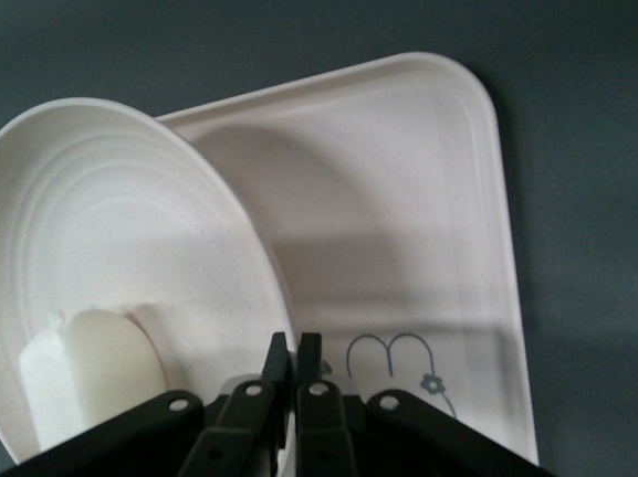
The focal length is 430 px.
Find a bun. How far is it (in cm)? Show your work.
Location: (86, 371)
Endpoints: (26, 395), (147, 336)
Size in the image = sqrt((147 - 26)^2 + (395 - 336)^2) = 135 px
Actual size ≈ 6.0 cm
Distance = focal length * actual size / size in the image = 430 * 6.0 / 135 = 19.1 cm
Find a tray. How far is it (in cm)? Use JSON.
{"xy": [401, 224], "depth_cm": 19.6}
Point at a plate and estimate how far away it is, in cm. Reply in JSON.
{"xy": [104, 224], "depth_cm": 18.6}
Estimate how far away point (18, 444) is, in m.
0.197
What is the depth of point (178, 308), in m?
0.181
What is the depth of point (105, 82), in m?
0.256
